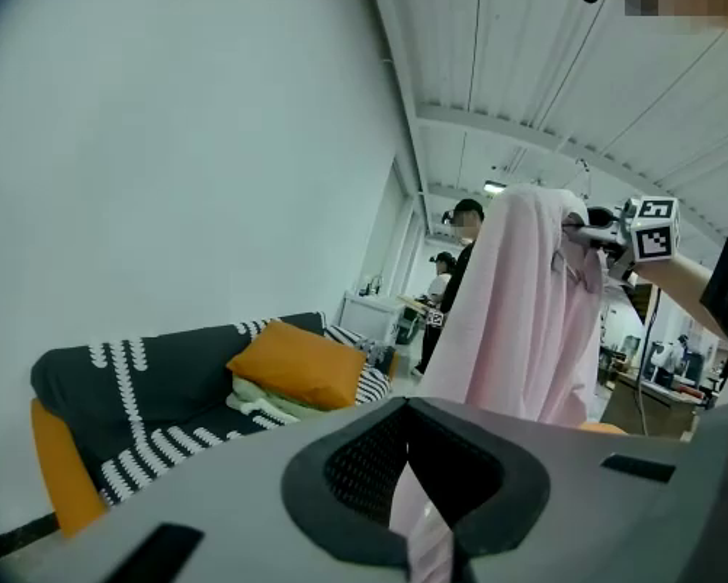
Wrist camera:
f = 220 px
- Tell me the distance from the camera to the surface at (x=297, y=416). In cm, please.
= 75.2
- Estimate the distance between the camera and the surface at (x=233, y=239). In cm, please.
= 82.5
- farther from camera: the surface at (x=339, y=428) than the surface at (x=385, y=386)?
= no
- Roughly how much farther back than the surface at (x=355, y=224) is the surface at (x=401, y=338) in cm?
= 150.8
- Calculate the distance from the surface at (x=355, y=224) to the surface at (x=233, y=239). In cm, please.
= 111.7
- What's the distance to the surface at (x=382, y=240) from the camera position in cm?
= 316.3
